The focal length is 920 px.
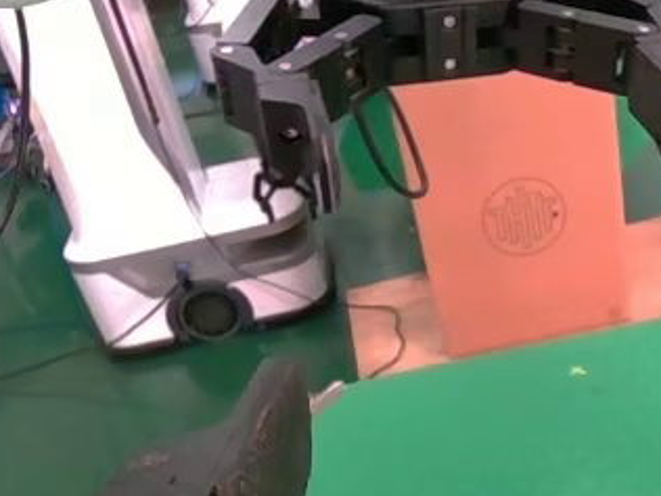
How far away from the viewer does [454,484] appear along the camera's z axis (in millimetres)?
744

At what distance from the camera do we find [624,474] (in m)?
0.705

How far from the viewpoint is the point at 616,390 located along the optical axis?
2.626 feet

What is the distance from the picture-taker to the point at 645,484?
68.9 cm

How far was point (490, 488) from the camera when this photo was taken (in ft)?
2.396
